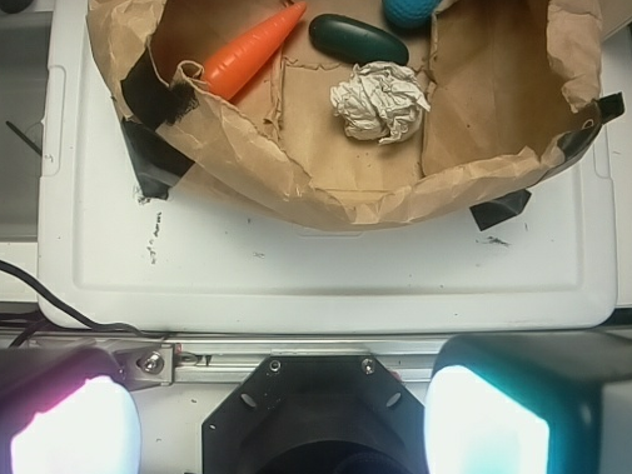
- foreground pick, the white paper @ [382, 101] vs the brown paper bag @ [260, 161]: the brown paper bag
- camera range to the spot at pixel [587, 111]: 18cm
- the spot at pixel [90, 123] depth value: 27cm
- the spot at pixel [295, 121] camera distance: 29cm
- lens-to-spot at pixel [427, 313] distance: 29cm
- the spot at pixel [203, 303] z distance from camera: 28cm
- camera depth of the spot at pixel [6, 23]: 29cm
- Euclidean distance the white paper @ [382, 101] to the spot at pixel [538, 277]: 16cm
